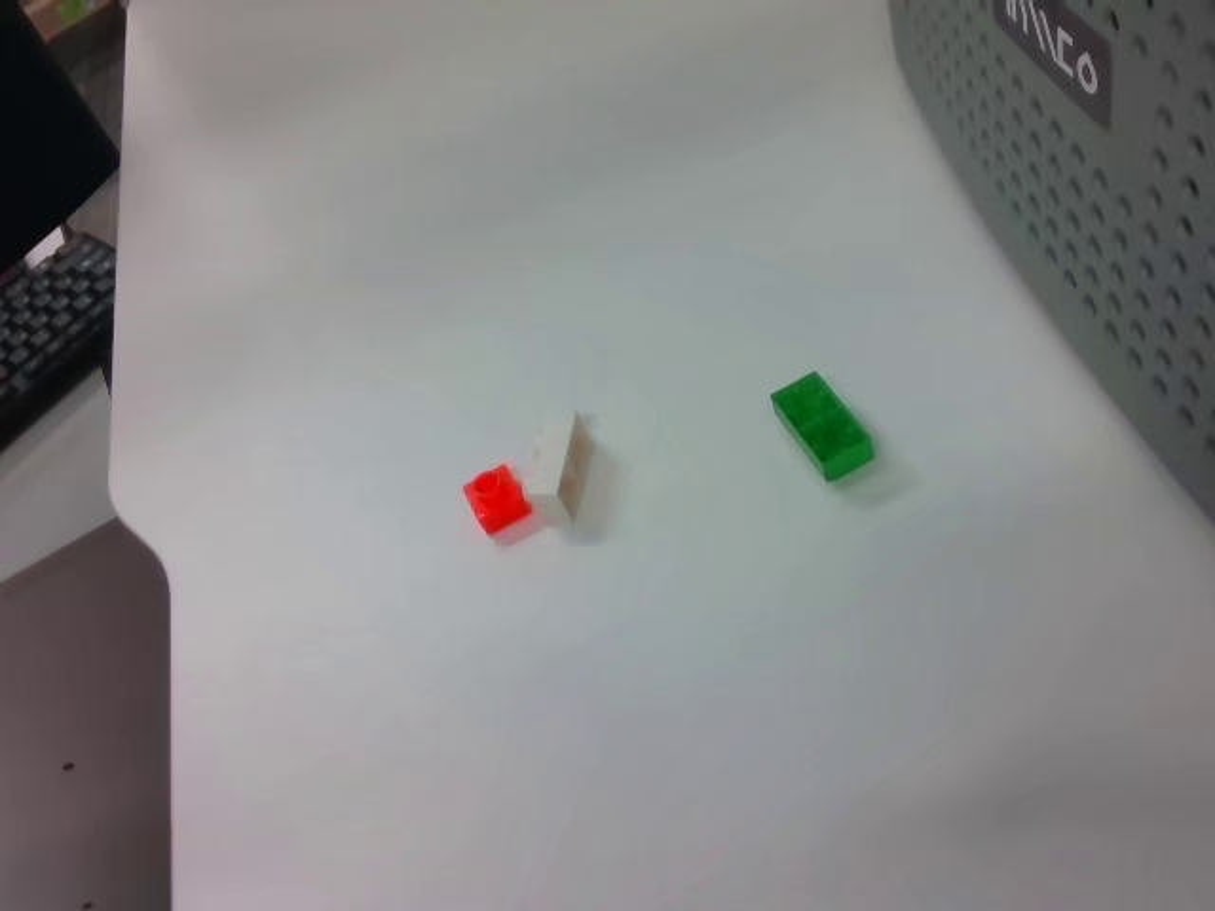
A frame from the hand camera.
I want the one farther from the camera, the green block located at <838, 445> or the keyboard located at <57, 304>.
My answer is the keyboard.

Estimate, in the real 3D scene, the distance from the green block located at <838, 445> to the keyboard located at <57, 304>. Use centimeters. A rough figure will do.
Around 66 centimetres.

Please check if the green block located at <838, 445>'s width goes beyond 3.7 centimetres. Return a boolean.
False

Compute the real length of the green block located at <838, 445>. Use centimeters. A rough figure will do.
My estimate is 3 centimetres.

